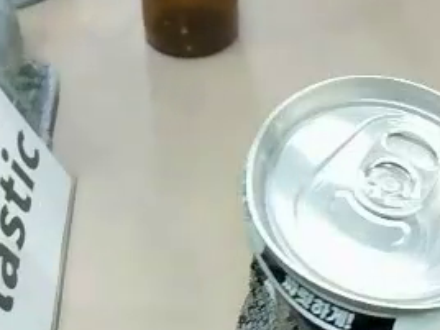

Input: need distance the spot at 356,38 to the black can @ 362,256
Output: 0.270 m
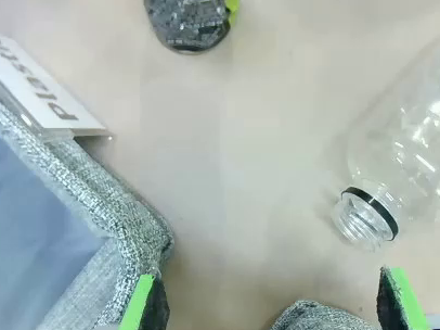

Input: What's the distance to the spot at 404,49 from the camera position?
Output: 0.275 m
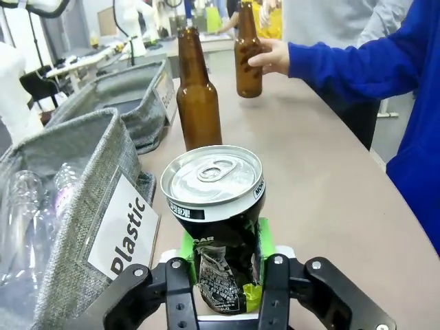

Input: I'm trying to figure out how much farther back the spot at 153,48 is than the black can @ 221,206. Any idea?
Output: 1.905 m
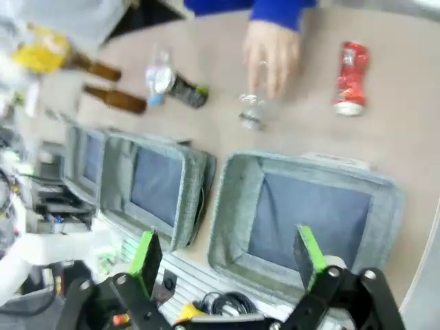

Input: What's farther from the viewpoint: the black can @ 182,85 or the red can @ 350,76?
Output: the black can
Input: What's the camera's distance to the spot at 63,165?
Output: 0.797 m
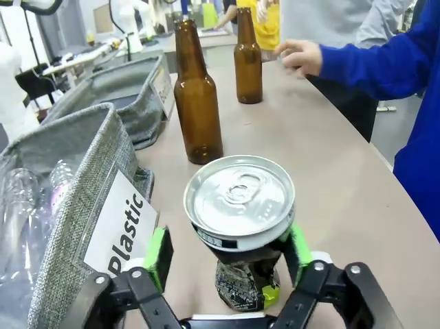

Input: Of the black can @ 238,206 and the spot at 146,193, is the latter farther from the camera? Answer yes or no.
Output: yes
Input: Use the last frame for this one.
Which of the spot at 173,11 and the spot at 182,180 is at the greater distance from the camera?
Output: the spot at 173,11
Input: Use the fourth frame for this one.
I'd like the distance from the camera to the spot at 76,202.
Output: 2.195 m
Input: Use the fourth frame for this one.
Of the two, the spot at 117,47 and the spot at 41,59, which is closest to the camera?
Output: the spot at 117,47
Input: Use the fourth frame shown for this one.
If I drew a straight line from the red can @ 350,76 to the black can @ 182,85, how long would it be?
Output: 0.316 m
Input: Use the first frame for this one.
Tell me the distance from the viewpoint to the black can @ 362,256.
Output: 0.098 m
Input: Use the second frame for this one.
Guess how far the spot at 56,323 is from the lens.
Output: 0.212 m
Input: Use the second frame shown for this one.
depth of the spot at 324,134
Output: 0.261 m
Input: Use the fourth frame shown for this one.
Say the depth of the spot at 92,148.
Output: 0.818 m
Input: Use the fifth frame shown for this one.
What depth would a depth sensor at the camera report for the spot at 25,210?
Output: 0.238 m
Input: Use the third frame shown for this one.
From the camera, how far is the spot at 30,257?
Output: 0.218 m
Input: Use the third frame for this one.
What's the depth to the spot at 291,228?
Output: 0.264 m
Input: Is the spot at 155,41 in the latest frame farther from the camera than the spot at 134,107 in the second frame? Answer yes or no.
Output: yes
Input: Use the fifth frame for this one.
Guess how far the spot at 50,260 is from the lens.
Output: 0.122 m
